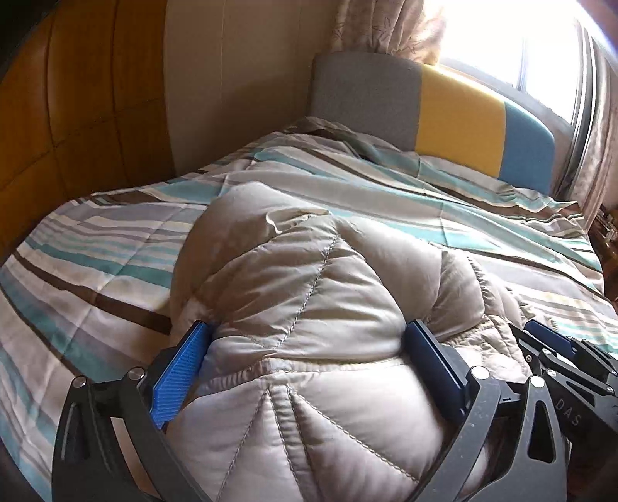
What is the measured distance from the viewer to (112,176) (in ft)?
2.70

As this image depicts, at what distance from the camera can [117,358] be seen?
141 millimetres

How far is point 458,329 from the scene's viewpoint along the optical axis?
0.401 ft

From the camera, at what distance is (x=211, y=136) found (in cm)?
112.7

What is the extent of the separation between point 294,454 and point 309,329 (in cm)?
5.2

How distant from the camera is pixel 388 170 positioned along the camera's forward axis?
22.26 inches

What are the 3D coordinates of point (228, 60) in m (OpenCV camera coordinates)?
(-0.400, -0.970, 0.817)

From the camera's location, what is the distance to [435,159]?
0.66 meters

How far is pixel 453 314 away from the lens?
0.12 m

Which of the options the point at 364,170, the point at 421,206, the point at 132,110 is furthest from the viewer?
the point at 132,110

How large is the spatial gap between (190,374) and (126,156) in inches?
52.24

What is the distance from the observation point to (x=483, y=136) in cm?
60.2

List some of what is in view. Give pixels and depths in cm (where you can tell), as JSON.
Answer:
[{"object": "beige quilted puffer jacket", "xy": [309, 270], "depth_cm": 11.3}, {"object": "striped bed cover", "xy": [96, 251]}]

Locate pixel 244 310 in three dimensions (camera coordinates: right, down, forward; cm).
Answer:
(-3.0, 2.4, 10.7)

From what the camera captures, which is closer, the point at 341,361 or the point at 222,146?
the point at 341,361

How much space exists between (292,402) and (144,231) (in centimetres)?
30.7

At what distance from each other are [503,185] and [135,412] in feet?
3.41

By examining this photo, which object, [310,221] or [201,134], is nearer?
[310,221]
